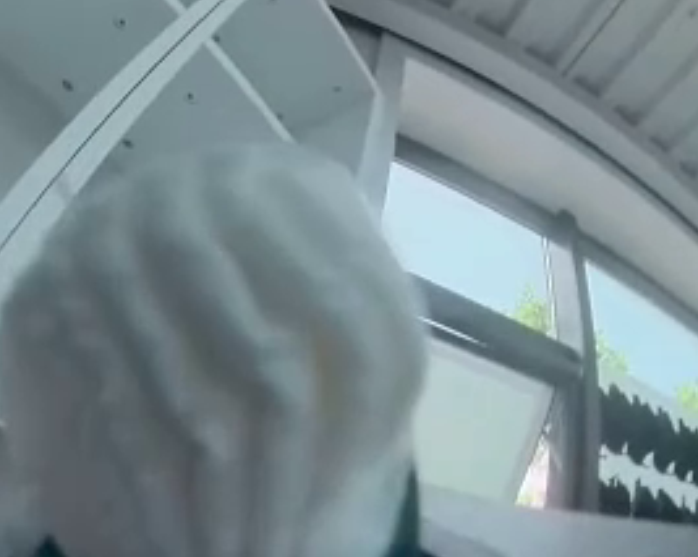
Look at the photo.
Pixel column 560, row 343 or pixel column 406, row 160: which one is nearer the camera?
Answer:
pixel column 560, row 343
Need depth of pixel column 563, row 53 from the camera.
Answer:
1.42 meters
What distance separates pixel column 173, row 56 from the camera?
Answer:
0.27 meters
camera-to-pixel column 500, row 438 minus camera-to-pixel column 79, row 71?
Answer:
0.94 meters
How much distance lies between pixel column 563, row 53 and pixel column 173, row 56, point to point?
Answer:
1.68 meters
please estimate depth for pixel column 411, row 95
Answer:
1.37 meters
